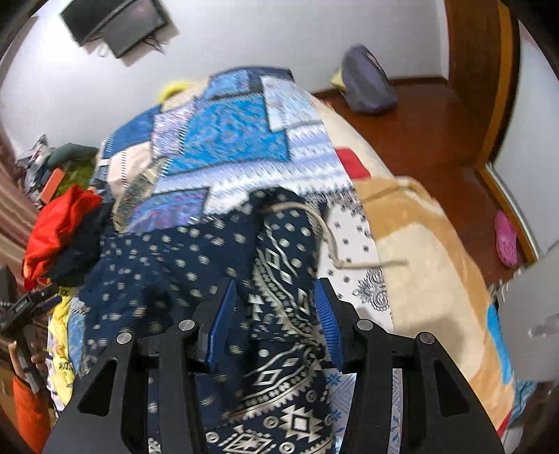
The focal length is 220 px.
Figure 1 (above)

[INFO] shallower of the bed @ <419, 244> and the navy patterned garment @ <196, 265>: The bed
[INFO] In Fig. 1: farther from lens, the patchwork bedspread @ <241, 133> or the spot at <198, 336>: The patchwork bedspread @ <241, 133>
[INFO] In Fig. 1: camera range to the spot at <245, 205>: 251 millimetres
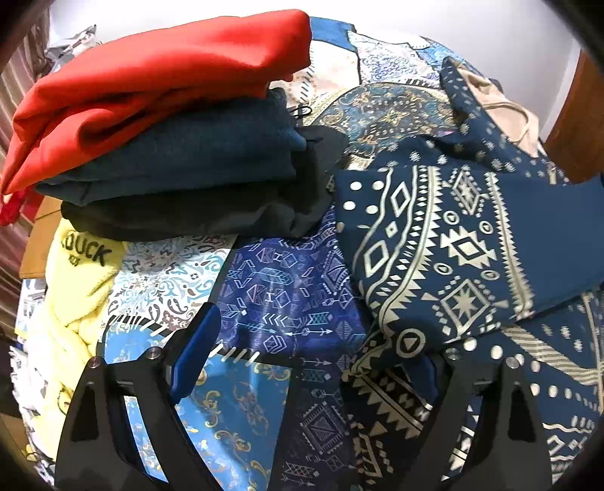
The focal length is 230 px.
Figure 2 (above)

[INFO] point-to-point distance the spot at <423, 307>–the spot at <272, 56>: 145 millimetres
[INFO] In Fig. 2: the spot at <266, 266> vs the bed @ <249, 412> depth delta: 64 millimetres
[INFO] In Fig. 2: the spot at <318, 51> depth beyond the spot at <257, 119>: 200 millimetres
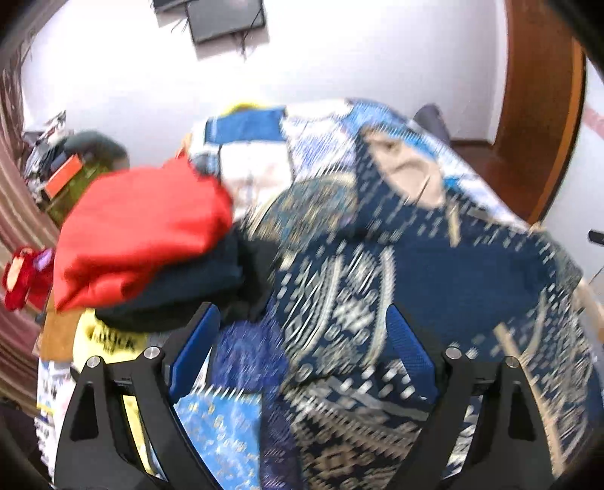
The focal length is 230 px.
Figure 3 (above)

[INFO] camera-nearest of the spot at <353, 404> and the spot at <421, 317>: The spot at <353, 404>
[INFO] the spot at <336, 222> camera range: 344 millimetres
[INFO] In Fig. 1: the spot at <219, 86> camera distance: 524 millimetres
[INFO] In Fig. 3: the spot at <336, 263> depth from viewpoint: 278 millimetres
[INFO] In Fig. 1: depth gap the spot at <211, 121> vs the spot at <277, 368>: 287 millimetres
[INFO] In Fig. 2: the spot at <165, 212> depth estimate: 164 millimetres
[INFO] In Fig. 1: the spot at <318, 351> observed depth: 164 millimetres
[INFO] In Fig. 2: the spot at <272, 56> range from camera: 85 millimetres
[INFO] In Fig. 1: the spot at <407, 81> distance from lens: 1132 millimetres
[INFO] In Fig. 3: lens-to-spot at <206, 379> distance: 232 millimetres
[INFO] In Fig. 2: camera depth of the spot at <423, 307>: 102 millimetres
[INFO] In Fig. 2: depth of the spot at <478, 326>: 88 millimetres
